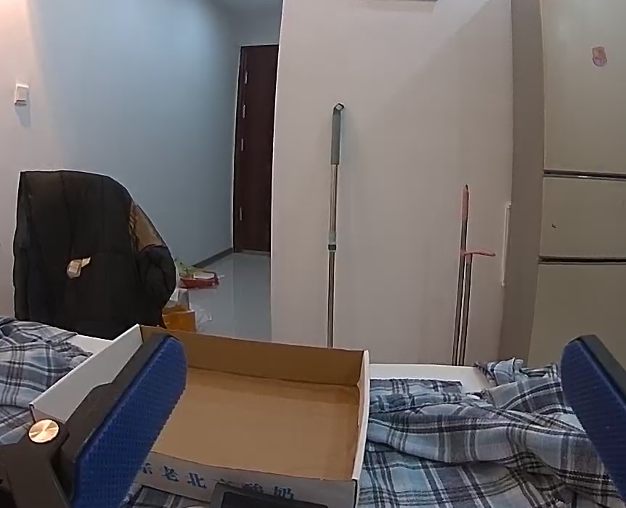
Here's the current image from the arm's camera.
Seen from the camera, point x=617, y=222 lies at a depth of 3.5 ft.
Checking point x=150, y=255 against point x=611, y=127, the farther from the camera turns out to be point x=150, y=255.
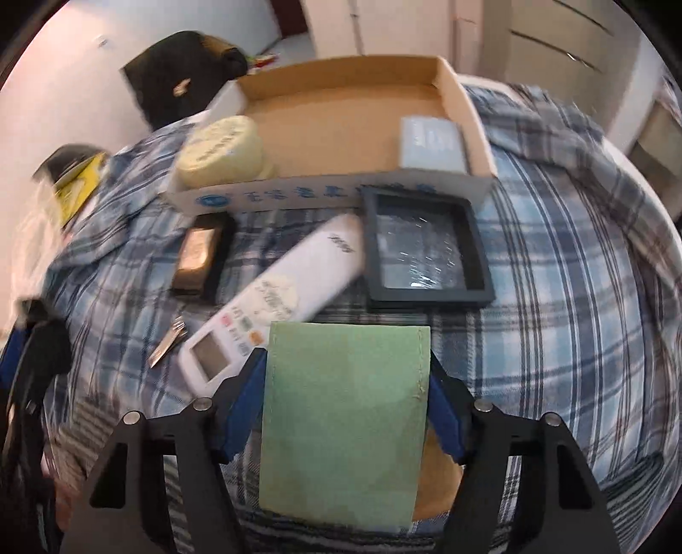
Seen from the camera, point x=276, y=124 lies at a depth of 0.7 ft.
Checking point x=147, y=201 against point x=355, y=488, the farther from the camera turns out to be point x=147, y=201.
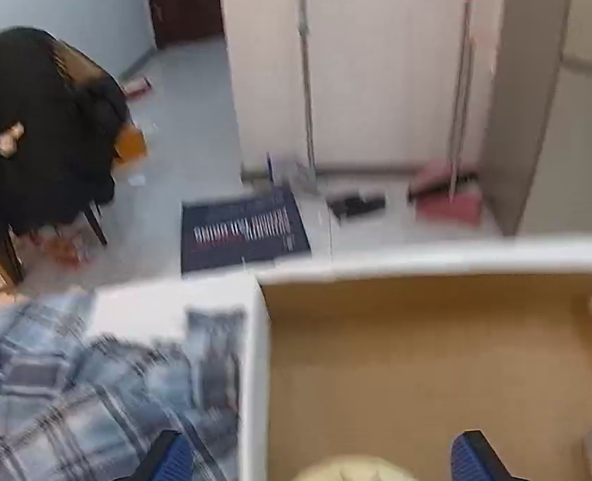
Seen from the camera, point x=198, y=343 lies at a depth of 0.9 ft.
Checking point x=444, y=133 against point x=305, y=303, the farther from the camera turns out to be point x=444, y=133.
